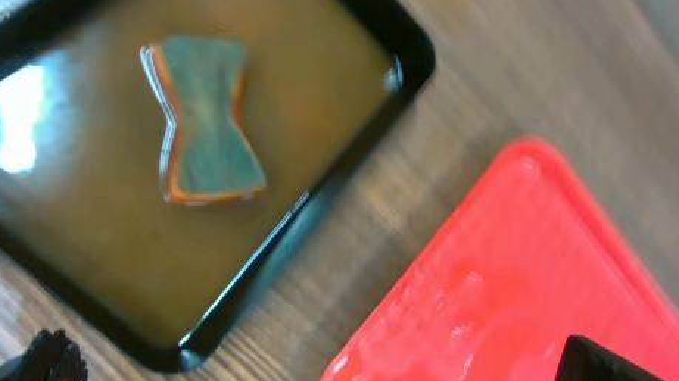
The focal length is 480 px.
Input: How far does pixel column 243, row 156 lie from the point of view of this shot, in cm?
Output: 27.4
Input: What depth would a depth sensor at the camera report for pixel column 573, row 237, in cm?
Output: 42.0
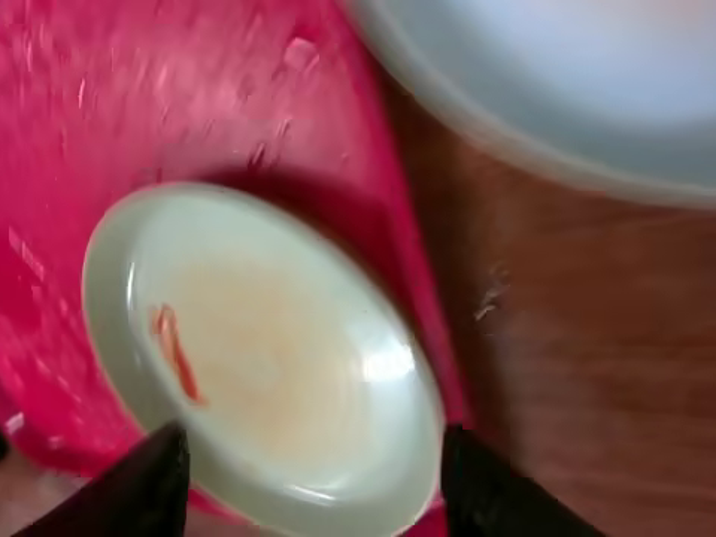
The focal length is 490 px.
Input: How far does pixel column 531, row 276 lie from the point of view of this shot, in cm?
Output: 15.6
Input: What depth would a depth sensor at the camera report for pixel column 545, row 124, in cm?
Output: 13.6
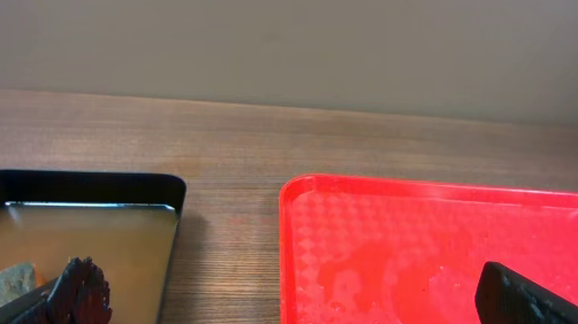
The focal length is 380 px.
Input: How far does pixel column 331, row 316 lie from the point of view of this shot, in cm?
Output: 28.7
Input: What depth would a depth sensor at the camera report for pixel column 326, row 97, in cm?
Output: 62.9
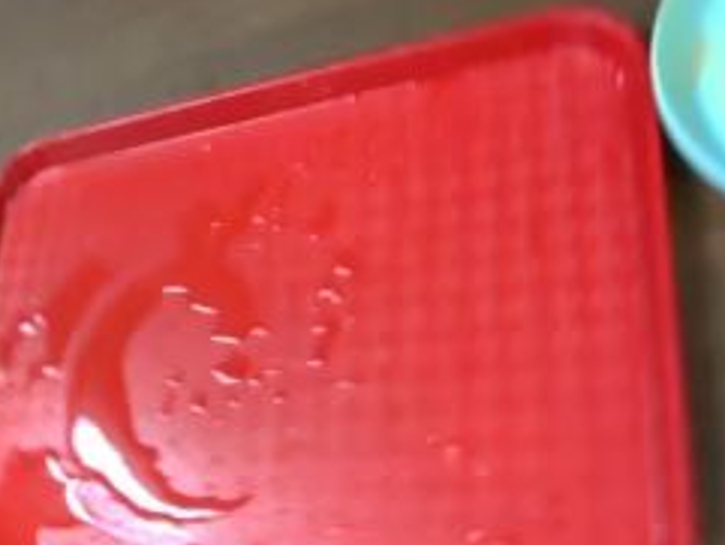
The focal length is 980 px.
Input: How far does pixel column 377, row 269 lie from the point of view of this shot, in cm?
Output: 48.2
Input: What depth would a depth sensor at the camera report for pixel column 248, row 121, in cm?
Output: 55.9
